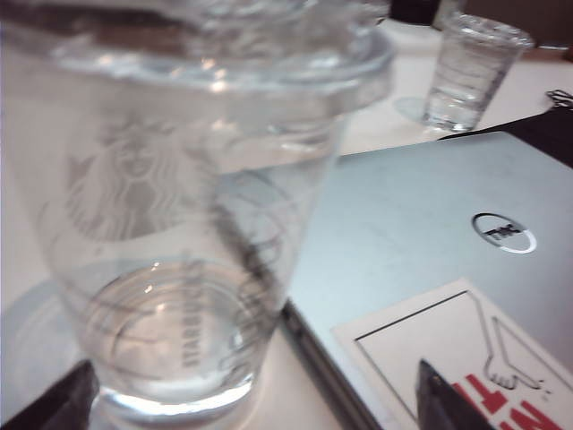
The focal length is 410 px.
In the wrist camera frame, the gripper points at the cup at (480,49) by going up.
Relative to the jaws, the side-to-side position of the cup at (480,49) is 0.184 m right.
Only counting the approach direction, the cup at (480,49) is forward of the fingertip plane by 0.356 m.
